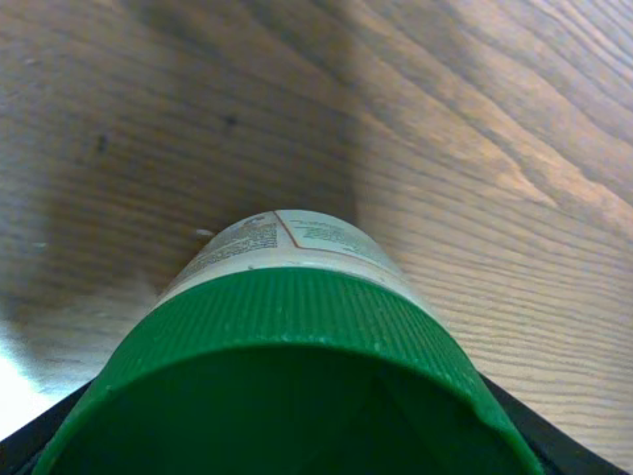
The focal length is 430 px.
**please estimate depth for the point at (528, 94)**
7.7 inches

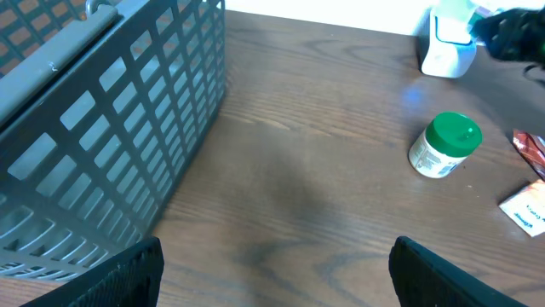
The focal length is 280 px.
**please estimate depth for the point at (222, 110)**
19.2 inches

